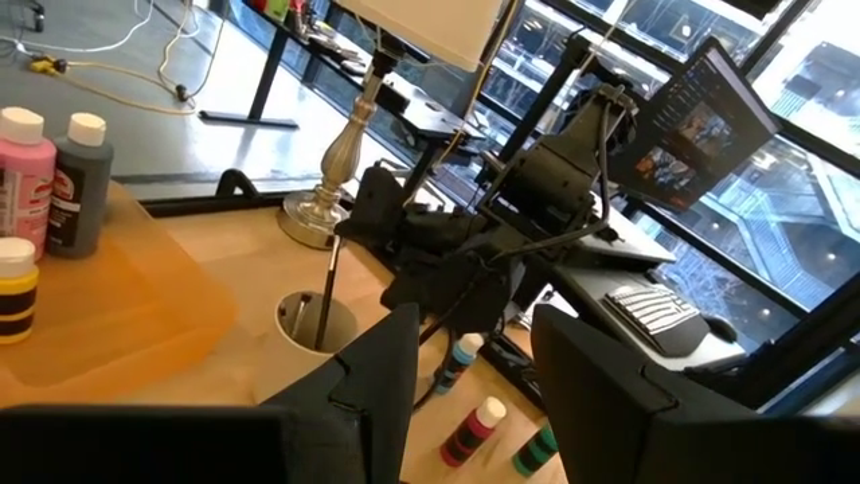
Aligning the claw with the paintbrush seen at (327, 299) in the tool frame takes 5 inches left and 6 inches down.
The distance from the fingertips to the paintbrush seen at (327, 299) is 15 inches.
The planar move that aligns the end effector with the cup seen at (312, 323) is 6 inches left and 7 inches down.
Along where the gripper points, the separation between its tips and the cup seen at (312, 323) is 12 inches.
